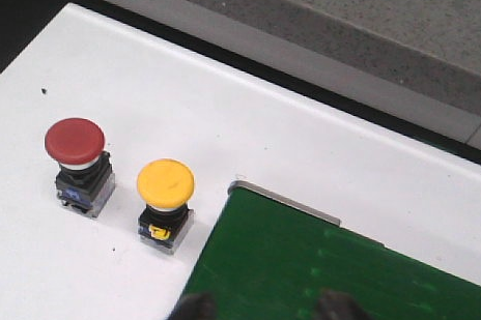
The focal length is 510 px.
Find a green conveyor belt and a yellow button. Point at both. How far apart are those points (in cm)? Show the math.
Green conveyor belt: at (270, 256), depth ≈ 32.8 cm
Yellow button: at (166, 183), depth ≈ 33.7 cm
Difference in the image plane ≈ 8.3 cm
Depth difference = 33.7 - 32.8 = 0.9 cm
Total distance = √(difference in the image plane² + depth difference²) = √(8.3² + 0.9²) = 8.3 cm
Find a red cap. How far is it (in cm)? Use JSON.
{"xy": [74, 140], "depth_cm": 34.1}
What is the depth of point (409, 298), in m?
0.329
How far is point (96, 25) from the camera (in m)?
0.496
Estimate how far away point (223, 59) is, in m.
0.499
